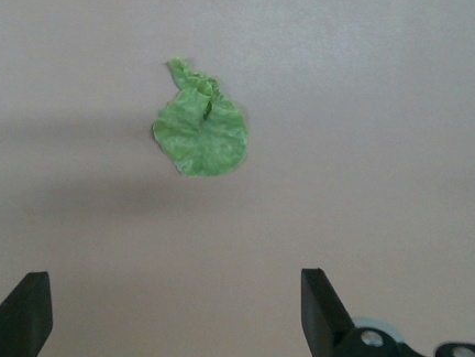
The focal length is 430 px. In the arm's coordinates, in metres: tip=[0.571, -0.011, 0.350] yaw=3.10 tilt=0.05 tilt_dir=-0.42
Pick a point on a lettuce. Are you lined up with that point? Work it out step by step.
Lettuce: pixel (205, 136)
Spot straight below the gripper: (207, 141)
Error right in the image ≈ -0.003 m
Error up in the image ≈ 0.007 m
Image right, in the arm's axes = (cos(yaw), sin(yaw)) = (cos(3.10), sin(3.10)) = (-0.999, 0.042)
Image up, in the arm's axes = (-sin(yaw), cos(yaw)) = (-0.042, -0.999)
Move = error right * image right + error up * image up = -0.003 * (-0.999, 0.042) + 0.007 * (-0.042, -0.999) = (0.003, -0.007) m
New position = tip + move = (0.571, -0.011) + (0.003, -0.007) = (0.574, -0.018) m
Length of the move = sqrt(0.003^2 + (-0.007)^2) = 0.008 m
Lined up (within 0.02 m)? 0.008 < 0.02, so yes
